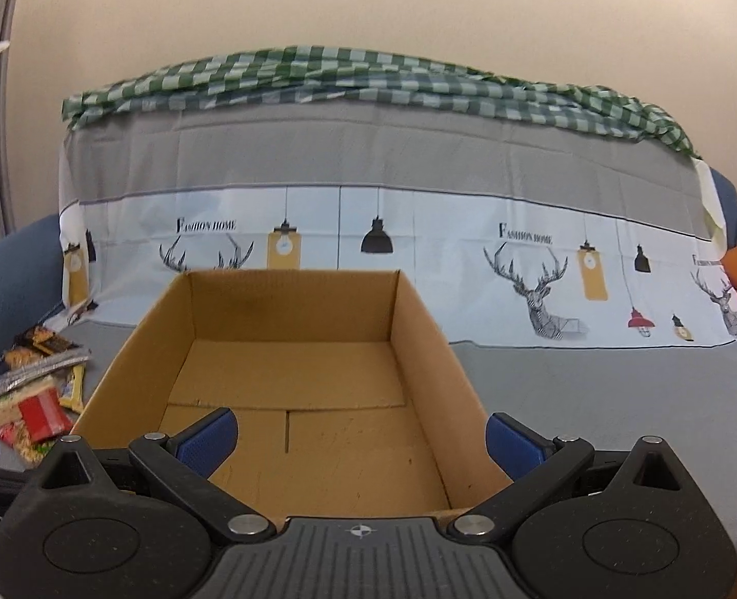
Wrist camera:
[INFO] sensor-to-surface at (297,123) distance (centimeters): 66
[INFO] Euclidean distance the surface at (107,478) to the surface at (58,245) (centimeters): 72
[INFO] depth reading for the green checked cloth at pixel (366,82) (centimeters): 65
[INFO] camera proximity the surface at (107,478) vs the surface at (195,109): surface at (107,478)
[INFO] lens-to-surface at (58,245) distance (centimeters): 53
